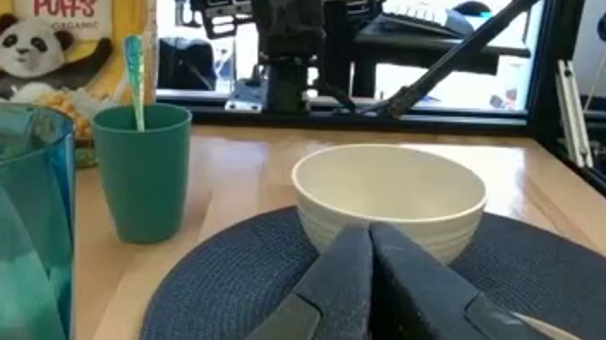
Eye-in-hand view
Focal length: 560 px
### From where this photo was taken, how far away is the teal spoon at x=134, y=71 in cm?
approximately 48.3 centimetres

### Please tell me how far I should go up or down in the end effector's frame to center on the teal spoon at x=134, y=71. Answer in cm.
down 4.8 centimetres

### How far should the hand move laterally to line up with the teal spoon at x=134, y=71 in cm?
left 16.6 centimetres

